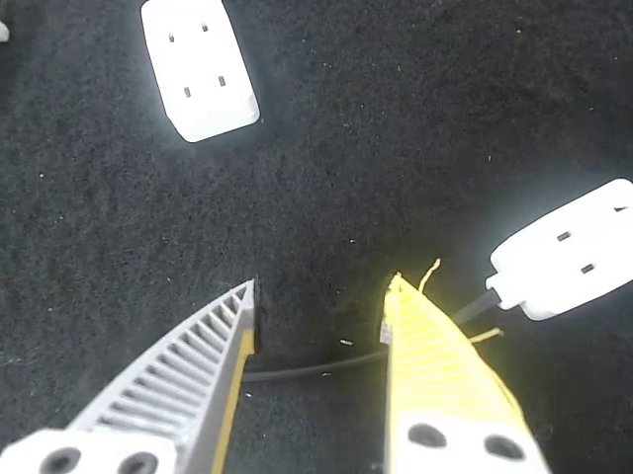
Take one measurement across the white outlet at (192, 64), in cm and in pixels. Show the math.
Physical size ≈ 2.9 cm
Opposite edges: (156, 76), (239, 49)
Size in the image = √((239 - 156)² + (76 - 49)²) = 87 px
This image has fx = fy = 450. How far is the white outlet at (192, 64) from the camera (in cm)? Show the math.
Distance from the camera = focal length · physical size / size in the image = 450 · 2.9 / 87 = 15.0 cm
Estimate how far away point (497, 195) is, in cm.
16.6
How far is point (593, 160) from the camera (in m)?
0.17
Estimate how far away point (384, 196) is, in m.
0.17
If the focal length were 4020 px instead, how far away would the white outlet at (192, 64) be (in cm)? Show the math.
Distance from the camera = focal length · physical size / size in the image = 4020 · 2.9 / 87 = 134.0 cm
